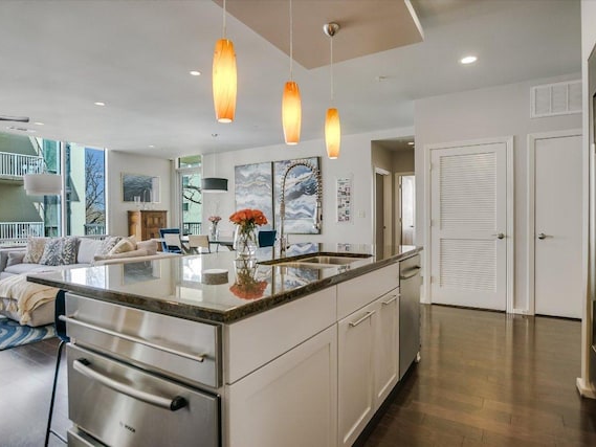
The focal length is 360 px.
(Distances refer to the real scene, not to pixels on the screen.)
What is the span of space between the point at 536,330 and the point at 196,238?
4.81 m

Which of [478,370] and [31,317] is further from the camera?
[31,317]

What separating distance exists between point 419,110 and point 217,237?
3.70m

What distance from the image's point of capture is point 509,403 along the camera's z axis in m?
2.21

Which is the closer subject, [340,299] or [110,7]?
[340,299]

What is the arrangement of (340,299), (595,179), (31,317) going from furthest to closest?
(31,317) > (595,179) > (340,299)

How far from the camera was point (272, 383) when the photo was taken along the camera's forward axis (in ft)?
3.79

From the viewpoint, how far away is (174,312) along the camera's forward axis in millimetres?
1043

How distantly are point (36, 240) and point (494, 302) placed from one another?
6.62 m

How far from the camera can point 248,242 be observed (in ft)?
6.44

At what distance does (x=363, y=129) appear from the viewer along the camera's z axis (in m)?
6.33

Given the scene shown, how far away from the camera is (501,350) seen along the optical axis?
3.06 metres

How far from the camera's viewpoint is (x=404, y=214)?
27.5 feet

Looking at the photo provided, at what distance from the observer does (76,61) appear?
3.43 meters

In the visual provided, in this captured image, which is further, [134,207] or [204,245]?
[134,207]

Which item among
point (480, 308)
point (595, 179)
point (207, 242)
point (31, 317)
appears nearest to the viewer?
point (595, 179)

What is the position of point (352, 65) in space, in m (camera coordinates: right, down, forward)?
(0.55, -1.60, 3.62)

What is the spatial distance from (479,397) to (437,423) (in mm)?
466

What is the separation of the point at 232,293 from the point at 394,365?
1.46 metres

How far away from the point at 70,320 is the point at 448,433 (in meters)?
1.91

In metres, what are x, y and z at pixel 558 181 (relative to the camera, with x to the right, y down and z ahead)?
(2.88, -0.46, 3.98)

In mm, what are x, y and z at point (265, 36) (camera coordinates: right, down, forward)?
(-232, -1334, 2545)

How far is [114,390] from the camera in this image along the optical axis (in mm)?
1261
